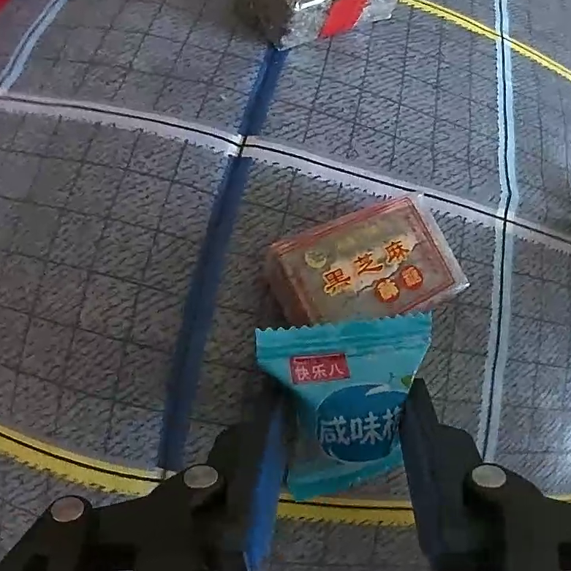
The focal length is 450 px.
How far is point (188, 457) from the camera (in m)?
0.116
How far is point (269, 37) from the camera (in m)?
0.156
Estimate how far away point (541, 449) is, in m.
0.152
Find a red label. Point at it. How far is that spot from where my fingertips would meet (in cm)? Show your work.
Where the fingertips would meet: pixel (345, 394), depth ≈ 13.1 cm
Red label: pixel (309, 368), depth ≈ 10.6 cm
Forward = object depth - fingertip depth = 10.6 - 13.1 = -2.5 cm
Right of the fingertips ≈ -0.9 cm
Down from the fingertips ≈ -1.3 cm
Total distance = √(forward² + right² + down²) = √((-2.5)² + (-0.9)² + (-1.3)²) = 3.0 cm
